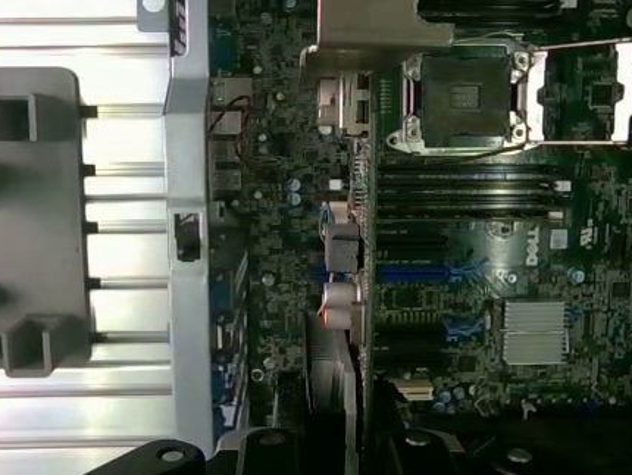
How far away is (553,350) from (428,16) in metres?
0.240

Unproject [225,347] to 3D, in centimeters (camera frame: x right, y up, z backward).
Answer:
(-4.4, -5.4, -28.4)

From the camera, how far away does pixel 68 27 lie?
0.377m

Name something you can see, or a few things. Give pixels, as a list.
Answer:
- gpu [338,346]

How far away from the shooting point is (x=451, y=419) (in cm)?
39.9

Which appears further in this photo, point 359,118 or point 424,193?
point 424,193

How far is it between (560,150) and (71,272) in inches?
13.46

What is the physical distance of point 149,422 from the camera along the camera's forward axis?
1.381 ft

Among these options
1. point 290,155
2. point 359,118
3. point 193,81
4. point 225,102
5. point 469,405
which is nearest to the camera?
point 359,118

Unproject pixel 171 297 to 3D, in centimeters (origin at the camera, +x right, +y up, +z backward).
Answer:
(-5.9, -2.5, -23.7)

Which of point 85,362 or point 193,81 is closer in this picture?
point 193,81

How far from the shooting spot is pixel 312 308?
39.4 cm

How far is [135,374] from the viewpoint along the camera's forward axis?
0.416 m

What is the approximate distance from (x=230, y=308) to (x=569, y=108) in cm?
25.8

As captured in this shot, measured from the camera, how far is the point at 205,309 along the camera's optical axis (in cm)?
23.8

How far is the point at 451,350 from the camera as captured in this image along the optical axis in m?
0.402

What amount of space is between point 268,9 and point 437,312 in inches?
9.01

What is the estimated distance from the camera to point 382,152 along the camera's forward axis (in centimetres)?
37.9
